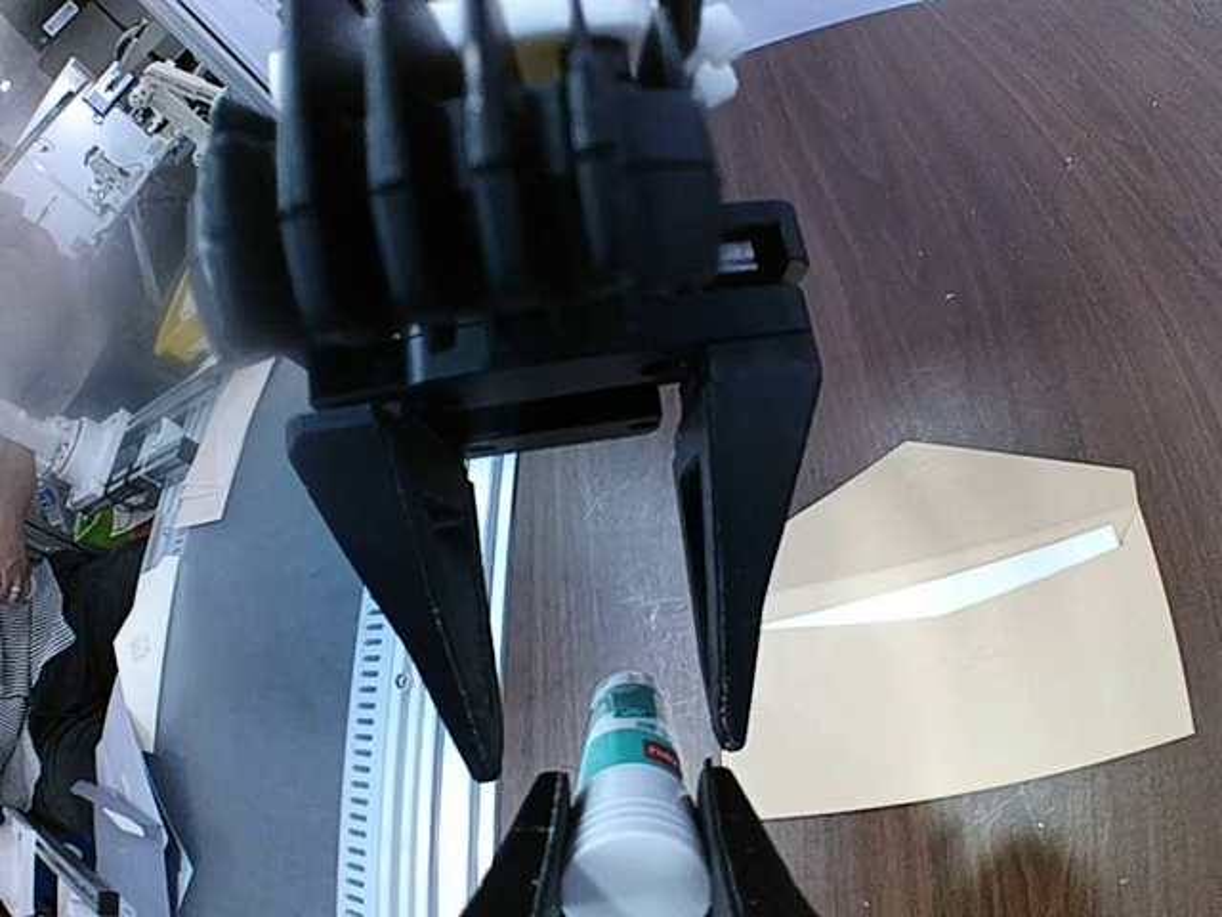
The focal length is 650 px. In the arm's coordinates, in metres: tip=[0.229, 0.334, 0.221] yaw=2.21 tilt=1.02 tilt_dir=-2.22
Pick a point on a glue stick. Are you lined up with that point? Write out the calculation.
Glue stick: pixel (638, 860)
Where the gripper would land, going straight down: (630, 801)
Gap right in the image ≈ 0.011 m
Gap up in the image ≈ -0.008 m
Image right, in the arm's axes = (cos(yaw), sin(yaw)) = (cos(2.21), sin(2.21)) = (-0.597, 0.803)
Image up, in the arm's axes = (-sin(yaw), cos(yaw)) = (-0.803, -0.597)
Move = gap right × image right + gap up × image up = 0.011 × (-0.597, 0.803) + (-0.008) × (-0.803, -0.597) = (0.000, 0.014) m
Target = tip + move = (0.229, 0.334) + (0.000, 0.014) = (0.229, 0.348) m
Distance to move = √(0.000² + 0.014²) = 0.014 m
Lined up (within 0.02 m)? 0.014 < 0.02, so yes
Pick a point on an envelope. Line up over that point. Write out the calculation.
Envelope: pixel (969, 635)
Where the gripper would land, going straight down: (630, 801)
Gap right in the image ≈ 0.075 m
Gap up in the image ≈ 0.060 m
Image right, in the arm's axes = (cos(yaw), sin(yaw)) = (cos(2.21), sin(2.21)) = (-0.597, 0.803)
Image up, in the arm's axes = (-sin(yaw), cos(yaw)) = (-0.803, -0.597)
Move = gap right × image right + gap up × image up = 0.075 × (-0.597, 0.803) + 0.060 × (-0.803, -0.597) = (-0.093, 0.024) m
Target = tip + move = (0.229, 0.334) + (-0.093, 0.024) = (0.136, 0.358) m
Distance to move = √((-0.093)² + 0.024²) = 0.096 m
Lined up before moving (within 0.02 m)? 0.096 ≥ 0.02, so no
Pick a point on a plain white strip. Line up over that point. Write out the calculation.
Plain white strip: pixel (951, 593)
Where the gripper would land, going straight down: (630, 801)
Gap right in the image ≈ 0.071 m
Gap up in the image ≈ 0.082 m
Image right, in the arm's axes = (cos(yaw), sin(yaw)) = (cos(2.21), sin(2.21)) = (-0.597, 0.803)
Image up, in the arm's axes = (-sin(yaw), cos(yaw)) = (-0.803, -0.597)
Move = gap right × image right + gap up × image up = 0.071 × (-0.597, 0.803) + 0.082 × (-0.803, -0.597) = (-0.108, 0.008) m
Target = tip + move = (0.229, 0.334) + (-0.108, 0.008) = (0.121, 0.342) m
Distance to move = √((-0.108)² + 0.008²) = 0.108 m
Lined up before moving (within 0.02 m)? 0.108 ≥ 0.02, so no
